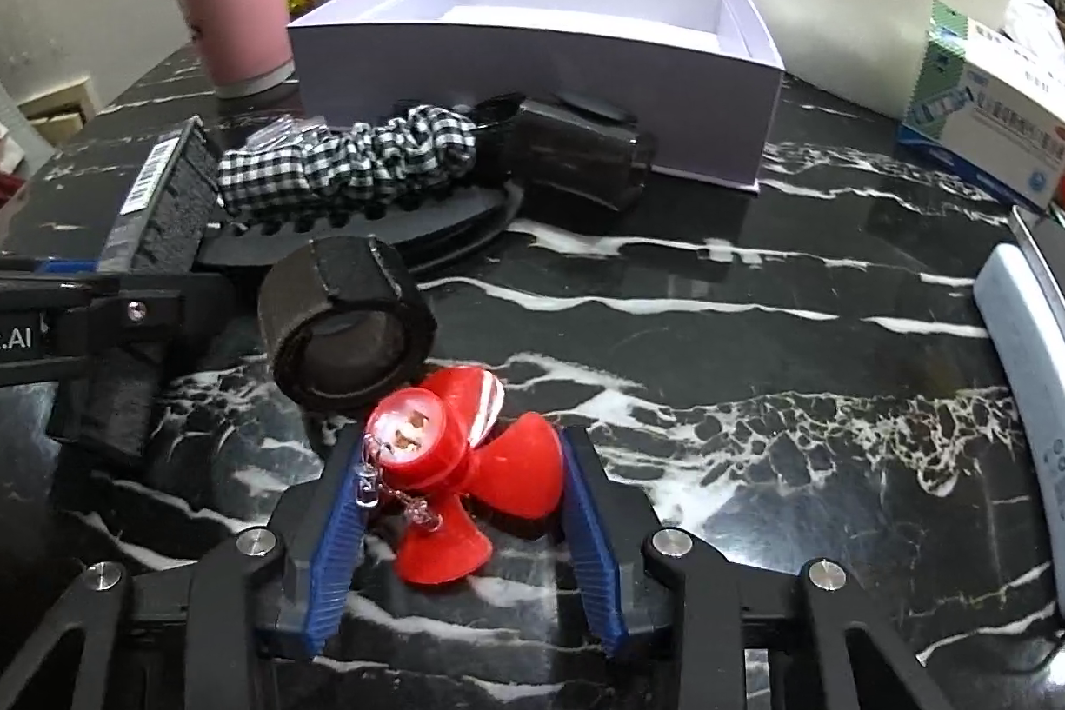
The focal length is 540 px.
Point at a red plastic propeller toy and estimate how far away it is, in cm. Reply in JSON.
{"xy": [439, 455], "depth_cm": 10.3}
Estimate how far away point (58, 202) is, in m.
0.248
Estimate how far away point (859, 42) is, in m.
0.245
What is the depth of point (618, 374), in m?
0.147
